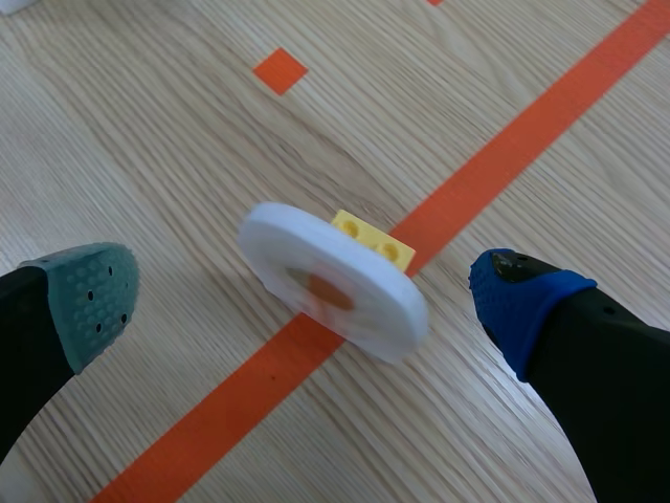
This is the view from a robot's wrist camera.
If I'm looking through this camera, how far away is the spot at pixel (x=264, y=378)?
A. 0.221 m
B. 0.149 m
B. 0.149 m
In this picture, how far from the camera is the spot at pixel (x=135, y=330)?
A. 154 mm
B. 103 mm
A. 154 mm
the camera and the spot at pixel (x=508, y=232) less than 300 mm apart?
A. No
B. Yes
B. Yes
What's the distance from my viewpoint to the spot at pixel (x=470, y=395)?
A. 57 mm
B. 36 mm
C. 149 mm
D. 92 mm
C. 149 mm
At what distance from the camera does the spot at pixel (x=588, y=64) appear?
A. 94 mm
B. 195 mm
B. 195 mm
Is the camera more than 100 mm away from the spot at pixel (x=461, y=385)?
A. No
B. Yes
B. Yes
